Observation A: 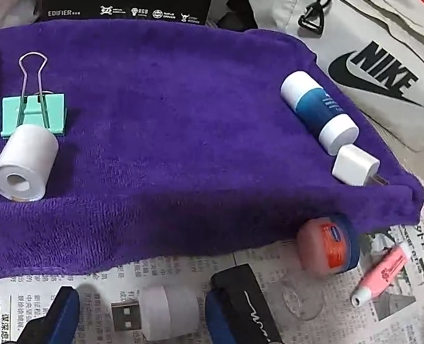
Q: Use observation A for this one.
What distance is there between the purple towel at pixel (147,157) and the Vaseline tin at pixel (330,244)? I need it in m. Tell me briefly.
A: ~0.118 meters
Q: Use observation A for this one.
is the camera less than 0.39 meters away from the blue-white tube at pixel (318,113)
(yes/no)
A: Yes
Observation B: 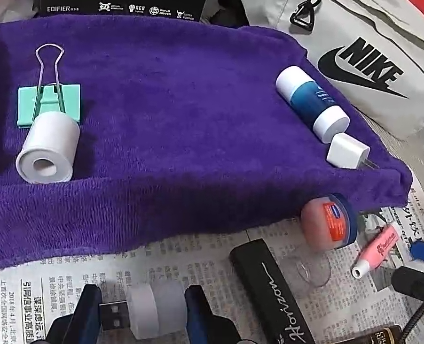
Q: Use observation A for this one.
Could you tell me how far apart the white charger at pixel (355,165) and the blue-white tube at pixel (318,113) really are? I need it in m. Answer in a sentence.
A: It's about 0.055 meters.
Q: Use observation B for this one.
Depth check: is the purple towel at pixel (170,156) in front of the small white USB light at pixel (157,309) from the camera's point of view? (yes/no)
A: No
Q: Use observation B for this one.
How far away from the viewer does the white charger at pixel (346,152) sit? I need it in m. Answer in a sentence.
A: The camera is 0.219 meters from the white charger at pixel (346,152).
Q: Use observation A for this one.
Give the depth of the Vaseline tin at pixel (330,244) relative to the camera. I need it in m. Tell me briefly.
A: 0.151 meters from the camera.
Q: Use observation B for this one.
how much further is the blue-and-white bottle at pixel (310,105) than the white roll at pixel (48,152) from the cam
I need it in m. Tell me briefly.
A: Roughly 0.131 meters.
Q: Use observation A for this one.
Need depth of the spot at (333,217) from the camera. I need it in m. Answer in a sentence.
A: That's 0.163 meters.
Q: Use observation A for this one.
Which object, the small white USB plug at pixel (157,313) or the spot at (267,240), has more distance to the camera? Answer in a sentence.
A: It's the spot at (267,240).
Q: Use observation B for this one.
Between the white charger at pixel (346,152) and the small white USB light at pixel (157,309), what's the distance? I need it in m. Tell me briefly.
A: Best guess: 0.192 meters.
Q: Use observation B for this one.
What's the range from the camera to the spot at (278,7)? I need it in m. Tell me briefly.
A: Around 0.319 meters.
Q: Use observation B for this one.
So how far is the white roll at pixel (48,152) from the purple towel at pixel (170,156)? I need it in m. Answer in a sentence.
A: I'd say 0.077 meters.
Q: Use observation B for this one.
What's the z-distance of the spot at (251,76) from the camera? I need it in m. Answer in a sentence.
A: That's 0.297 meters.
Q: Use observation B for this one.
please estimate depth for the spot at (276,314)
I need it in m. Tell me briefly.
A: Roughly 0.125 meters from the viewpoint.
